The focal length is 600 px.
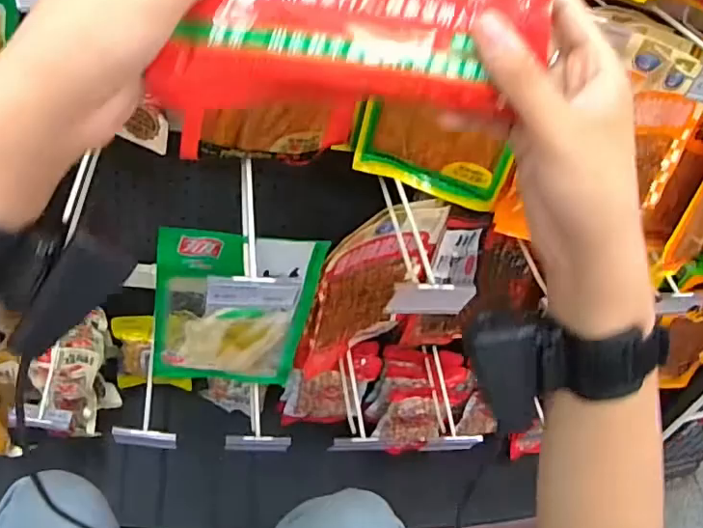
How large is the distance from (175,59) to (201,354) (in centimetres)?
54.2

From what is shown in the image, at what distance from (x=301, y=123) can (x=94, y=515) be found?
1.589ft

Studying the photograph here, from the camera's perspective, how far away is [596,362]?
0.859 feet

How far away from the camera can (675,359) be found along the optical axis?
84.9 centimetres

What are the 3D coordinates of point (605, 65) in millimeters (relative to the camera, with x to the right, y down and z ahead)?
(115, -83, 237)

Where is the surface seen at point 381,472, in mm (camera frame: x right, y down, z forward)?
(62, 378, 1036)

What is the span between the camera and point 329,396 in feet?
3.072

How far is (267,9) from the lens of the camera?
0.672 feet

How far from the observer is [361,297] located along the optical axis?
0.778 metres

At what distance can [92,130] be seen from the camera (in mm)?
199

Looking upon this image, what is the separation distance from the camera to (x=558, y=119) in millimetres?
224

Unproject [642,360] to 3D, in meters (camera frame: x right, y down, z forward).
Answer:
(0.139, 0.049, 0.258)

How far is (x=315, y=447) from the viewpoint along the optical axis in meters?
1.023

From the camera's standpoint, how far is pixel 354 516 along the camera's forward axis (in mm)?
597
